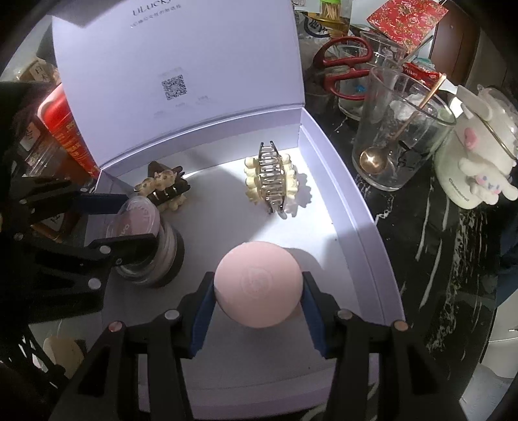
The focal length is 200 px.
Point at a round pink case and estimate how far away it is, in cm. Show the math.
Pixel: (257, 285)
Opposite edges: (215, 273), (301, 295)
Size in the image = sqrt((301 - 215)**2 + (295 - 273)**2) = 89 px
True size ~ 4.9 cm
Depth = focal length * true size / size in the image = 200 * 4.9 / 89 = 11.0 cm
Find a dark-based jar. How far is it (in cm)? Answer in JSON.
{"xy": [152, 262], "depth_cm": 13.8}
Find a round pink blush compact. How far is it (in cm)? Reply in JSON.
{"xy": [139, 217], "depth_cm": 14.6}
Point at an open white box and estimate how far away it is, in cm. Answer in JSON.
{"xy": [343, 181], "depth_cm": 13.8}
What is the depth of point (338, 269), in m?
0.15
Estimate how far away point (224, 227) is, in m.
0.18
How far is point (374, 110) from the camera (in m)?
0.13
